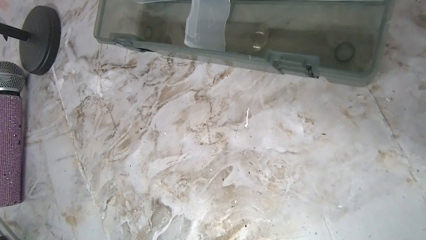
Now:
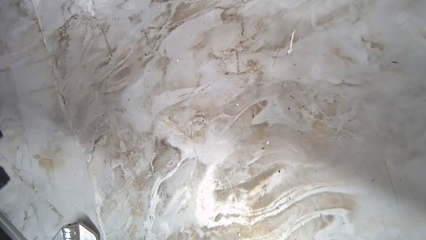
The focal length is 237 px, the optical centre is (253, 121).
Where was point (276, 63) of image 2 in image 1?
[237, 135]
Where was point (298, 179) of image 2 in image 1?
[261, 232]
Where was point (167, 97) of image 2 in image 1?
[159, 164]
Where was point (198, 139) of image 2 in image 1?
[184, 199]
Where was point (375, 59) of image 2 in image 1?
[309, 132]
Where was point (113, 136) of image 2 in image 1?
[120, 197]
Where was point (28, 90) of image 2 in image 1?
[56, 159]
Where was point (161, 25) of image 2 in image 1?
[151, 105]
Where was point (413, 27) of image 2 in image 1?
[334, 105]
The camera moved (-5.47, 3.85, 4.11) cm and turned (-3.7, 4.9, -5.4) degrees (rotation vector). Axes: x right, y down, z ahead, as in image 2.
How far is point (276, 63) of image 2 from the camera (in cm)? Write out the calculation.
Same point in image 1: (237, 135)
Lens distortion: small
Without the rotation = (237, 135) rotated by (3.7, -4.9, 5.4) degrees = (216, 117)
Disparity in x = 216 - 276 = -60 px
Pixels from centre = 216 - 253 = -37 px
Depth = (focal length · move right - pixels from centre · move ahead) / disparity = (237 · (-5.47) - (-37) · 4.11) / (-60) = (-1296.39 - (-152.07)) / (-60) = -1144.32 / (-60) = 19.1 cm
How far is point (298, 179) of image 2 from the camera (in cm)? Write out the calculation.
Same point in image 1: (261, 232)
Lens distortion: small, but non-square pixels can throw off triangulation
Depth ≈ 18.0 cm
